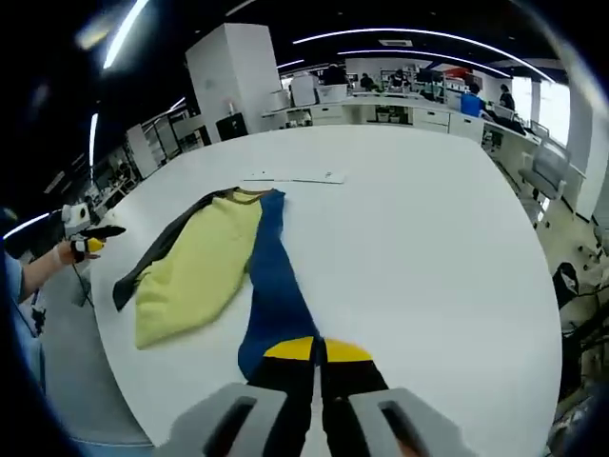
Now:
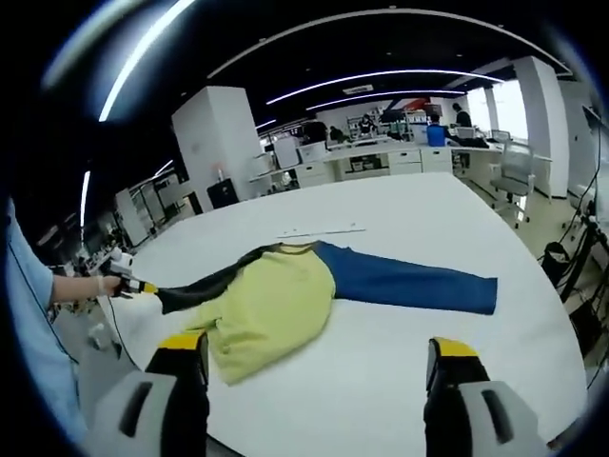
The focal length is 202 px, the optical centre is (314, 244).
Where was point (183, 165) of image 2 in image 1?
[195, 100]
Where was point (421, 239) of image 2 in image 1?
[407, 212]
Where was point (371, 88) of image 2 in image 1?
[410, 44]
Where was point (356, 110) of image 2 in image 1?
[391, 64]
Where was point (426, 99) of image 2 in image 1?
[468, 69]
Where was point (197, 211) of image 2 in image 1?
[206, 143]
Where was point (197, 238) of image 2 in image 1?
[181, 175]
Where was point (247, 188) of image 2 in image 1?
[259, 122]
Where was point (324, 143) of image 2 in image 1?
[345, 86]
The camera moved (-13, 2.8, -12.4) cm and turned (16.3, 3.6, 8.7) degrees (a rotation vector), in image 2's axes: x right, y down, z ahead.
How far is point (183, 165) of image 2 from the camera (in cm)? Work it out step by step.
Match in image 1: (195, 100)
Lens distortion: too large to triangulate
Estimated depth ≈ 280.6 cm
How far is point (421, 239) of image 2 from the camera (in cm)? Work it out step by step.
Match in image 1: (407, 212)
Lens distortion: too large to triangulate
Estimated depth ≈ 45.0 cm
